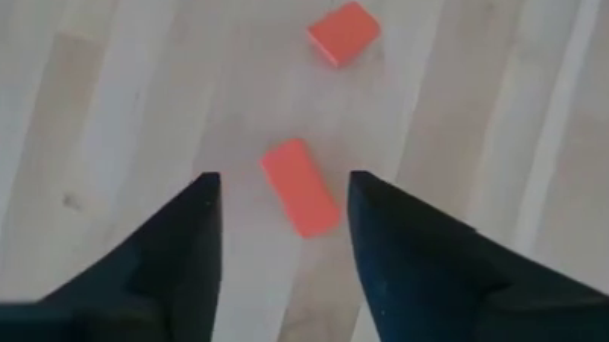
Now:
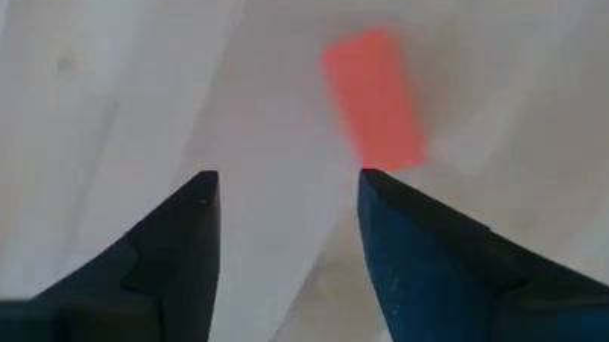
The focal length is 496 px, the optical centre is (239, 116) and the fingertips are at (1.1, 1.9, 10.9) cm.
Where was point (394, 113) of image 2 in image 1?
[314, 194]
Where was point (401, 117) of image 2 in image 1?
[320, 196]
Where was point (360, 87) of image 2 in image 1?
[289, 180]
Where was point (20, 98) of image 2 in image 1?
[31, 233]
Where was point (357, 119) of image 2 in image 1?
[292, 202]
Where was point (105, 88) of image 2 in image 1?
[101, 214]
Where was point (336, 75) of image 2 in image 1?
[272, 173]
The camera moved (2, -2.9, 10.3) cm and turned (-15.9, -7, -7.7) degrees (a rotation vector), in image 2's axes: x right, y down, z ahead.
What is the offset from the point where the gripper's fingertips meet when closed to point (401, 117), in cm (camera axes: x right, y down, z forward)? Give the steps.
Match in image 1: (320, 196)
Lens distortion: small
With the camera's turn undone = (320, 196) rotated by (15.9, 7, 7.7) degrees = (381, 72)
Shift in y = 72 - 117 = -45 px
Pixels from centre = 72 - 116 = -44 px
Depth = (focal length × move down - pixels from centre × move ahead) / shift = (496 × (-2.9) - (-44) × 10.3) / (-45) = (-1438.4 - (-453.2)) / (-45) = -985.2 / (-45) = 21.9 cm
Right of the camera = (x - centre x) × depth / focal length = (401 - 239) × 21.9 / 496 = 7.2 cm
Down from the camera = (y - centre y) × depth / focal length = (117 - 116) × 21.9 / 496 = 0.0 cm
From the fingertips = (right, down, depth) - fingertips = (7.2, 0.0, 21.9) - (1.1, 1.9, 10.9) = (6.1, -1.9, 11.0) cm
Would closing now pinch that exact spot? no
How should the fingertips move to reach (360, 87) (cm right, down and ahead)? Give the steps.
Match in image 1: (289, 180)
Lens distortion: small
With the camera's turn undone = (289, 180) rotated by (15.9, 7, 7.7) degrees = (352, 52)
Shift in y = 52 - 87 = -35 px
Pixels from centre = 52 - 116 = -64 px
Depth = (focal length × move down - pixels from centre × move ahead) / shift = (496 × (-2.9) - (-64) × 10.3) / (-35) = (-1438.4 - (-659.2)) / (-35) = -779.2 / (-35) = 22.3 cm
Right of the camera = (x - centre x) × depth / focal length = (360 - 239) × 22.3 / 496 = 5.4 cm
Down from the camera = (y - centre y) × depth / focal length = (87 - 116) × 22.3 / 496 = -1.3 cm
From the fingertips = (right, down, depth) - fingertips = (5.4, -1.3, 22.3) - (1.1, 1.9, 10.9) = (4.3, -3.2, 11.4) cm
Would closing now pinch that exact spot? no
